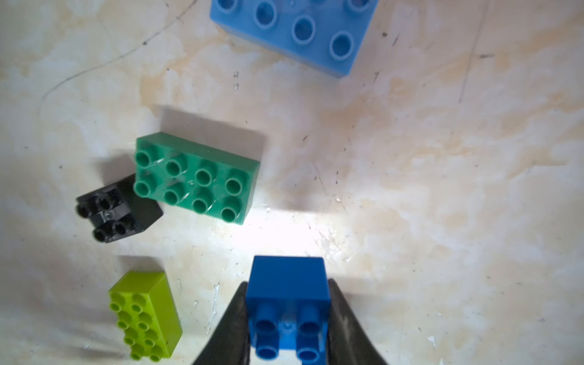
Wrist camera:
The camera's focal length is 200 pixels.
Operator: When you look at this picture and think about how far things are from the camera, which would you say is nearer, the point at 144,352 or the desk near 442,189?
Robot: the desk near 442,189
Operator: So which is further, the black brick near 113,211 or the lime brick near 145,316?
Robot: the lime brick
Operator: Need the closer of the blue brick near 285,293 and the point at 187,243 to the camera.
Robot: the blue brick near 285,293
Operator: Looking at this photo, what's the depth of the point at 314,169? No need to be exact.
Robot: 12cm
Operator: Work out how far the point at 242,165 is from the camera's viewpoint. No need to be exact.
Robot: 11cm
